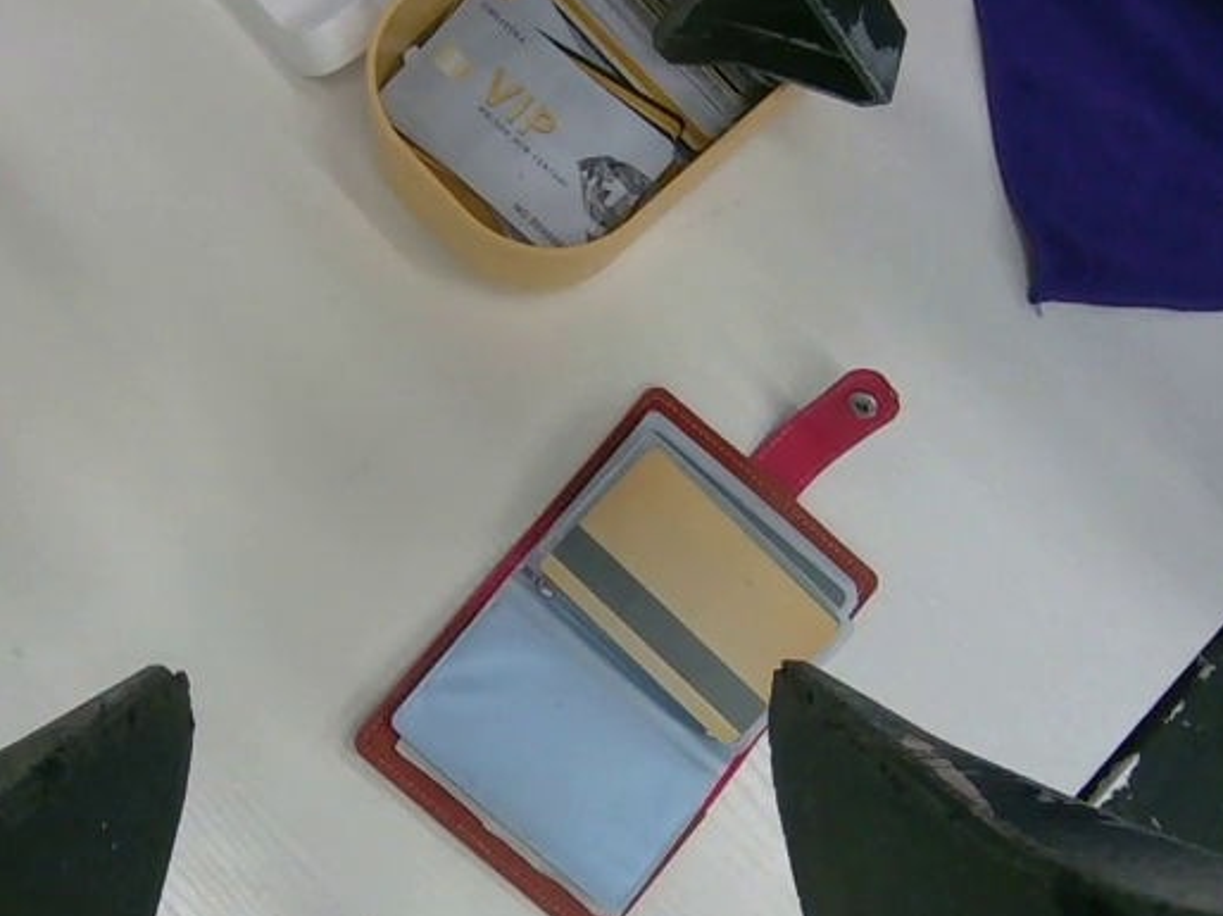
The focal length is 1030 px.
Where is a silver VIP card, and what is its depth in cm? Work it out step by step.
Position in the image: (491, 98)
Endpoints: (424, 44), (626, 213)
Apparent size = √((626 − 424)² + (213 − 44)²) = 263 px
True size ≈ 8.5 cm
Depth = focal length × true size ÷ apparent size = 1030 × 8.5 ÷ 263 = 33.3 cm
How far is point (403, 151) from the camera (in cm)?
31.0
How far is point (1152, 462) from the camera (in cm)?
37.4
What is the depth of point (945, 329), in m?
0.369
